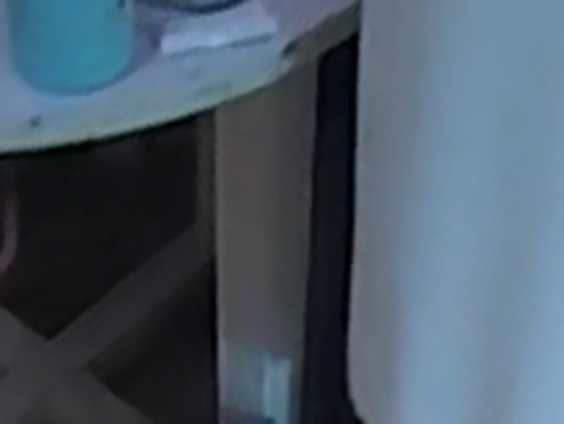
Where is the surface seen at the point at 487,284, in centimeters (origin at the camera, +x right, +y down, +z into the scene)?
(10.9, 3.9, 87.7)

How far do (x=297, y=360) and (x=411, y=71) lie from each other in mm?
451

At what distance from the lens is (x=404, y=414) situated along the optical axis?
99.0 centimetres

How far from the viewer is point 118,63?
2.976ft

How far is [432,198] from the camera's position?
2.831ft

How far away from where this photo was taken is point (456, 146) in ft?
2.69

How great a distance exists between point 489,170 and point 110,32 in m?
0.23

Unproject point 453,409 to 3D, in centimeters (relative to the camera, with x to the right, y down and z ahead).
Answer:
(9.9, 11.4, 95.3)

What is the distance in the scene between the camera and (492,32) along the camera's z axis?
760 millimetres

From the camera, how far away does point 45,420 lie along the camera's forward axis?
1.53 m

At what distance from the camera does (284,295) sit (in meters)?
1.19

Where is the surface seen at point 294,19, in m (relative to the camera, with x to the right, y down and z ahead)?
(0.007, -0.113, 0.956)

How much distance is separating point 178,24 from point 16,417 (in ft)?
2.27

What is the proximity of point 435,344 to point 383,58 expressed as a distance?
18.1 cm

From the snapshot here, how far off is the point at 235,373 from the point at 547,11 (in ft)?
1.80

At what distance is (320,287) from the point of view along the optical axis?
1.18 metres

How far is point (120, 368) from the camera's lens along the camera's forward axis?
5.174 ft
